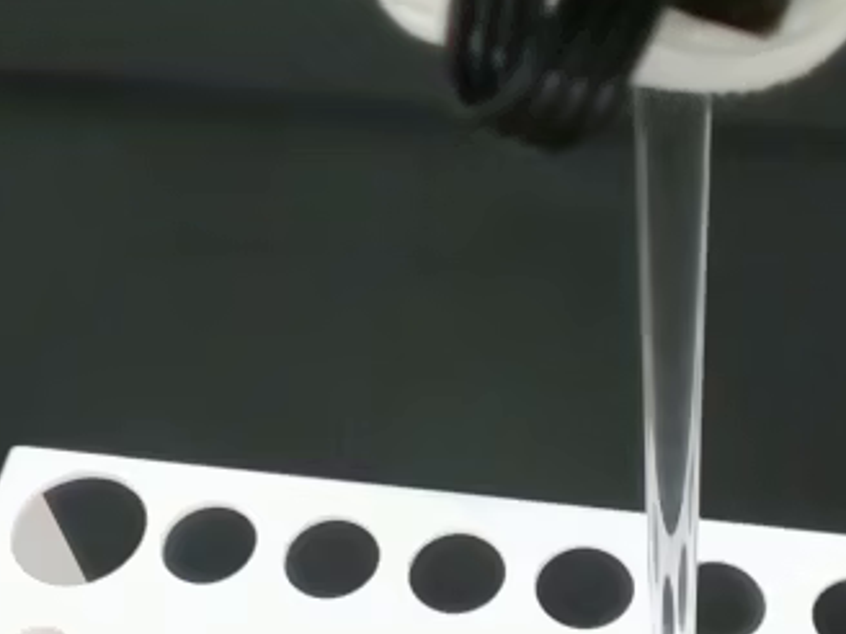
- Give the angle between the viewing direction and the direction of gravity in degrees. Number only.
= 39
